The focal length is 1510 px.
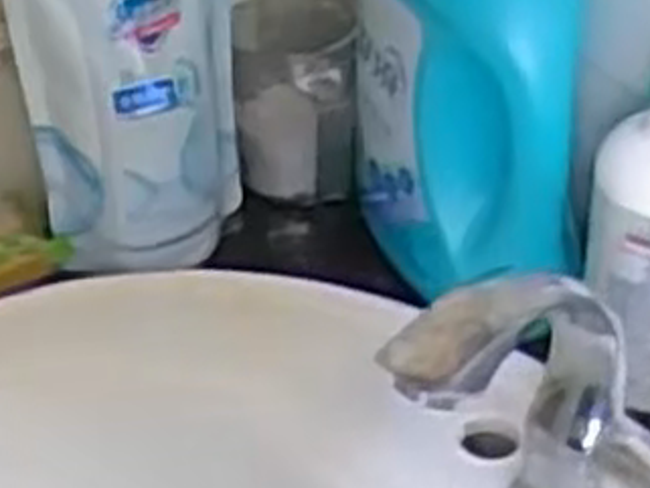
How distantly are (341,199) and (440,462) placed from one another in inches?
8.22

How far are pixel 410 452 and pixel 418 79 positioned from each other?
17.9cm

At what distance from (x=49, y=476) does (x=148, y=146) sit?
0.17m

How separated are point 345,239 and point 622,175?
0.726 ft

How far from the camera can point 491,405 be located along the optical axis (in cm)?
70.4

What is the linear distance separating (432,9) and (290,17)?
0.509ft

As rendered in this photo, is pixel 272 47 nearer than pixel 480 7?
No

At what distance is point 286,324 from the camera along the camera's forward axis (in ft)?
2.50

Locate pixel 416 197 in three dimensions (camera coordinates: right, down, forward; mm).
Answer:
(45, -23, 767)

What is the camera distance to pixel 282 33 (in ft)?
2.77

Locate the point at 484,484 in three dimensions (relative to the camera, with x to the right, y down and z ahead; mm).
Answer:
(70, 107, 679)

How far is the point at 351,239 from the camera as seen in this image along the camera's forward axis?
0.86 meters

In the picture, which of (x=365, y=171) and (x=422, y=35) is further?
(x=365, y=171)

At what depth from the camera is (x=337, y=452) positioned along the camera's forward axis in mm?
722

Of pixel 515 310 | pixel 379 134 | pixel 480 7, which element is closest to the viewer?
pixel 515 310

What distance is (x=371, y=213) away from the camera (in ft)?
2.70

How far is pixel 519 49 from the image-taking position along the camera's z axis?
72.0cm

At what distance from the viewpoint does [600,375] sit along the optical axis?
0.61 metres

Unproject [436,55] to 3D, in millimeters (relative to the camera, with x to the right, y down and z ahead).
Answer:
(52, -89, 727)

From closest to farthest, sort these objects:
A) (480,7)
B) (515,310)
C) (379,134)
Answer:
(515,310) → (480,7) → (379,134)

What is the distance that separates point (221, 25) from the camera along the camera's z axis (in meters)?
0.78

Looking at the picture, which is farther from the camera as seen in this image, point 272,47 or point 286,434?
point 272,47

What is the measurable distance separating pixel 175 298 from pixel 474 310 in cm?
26.6
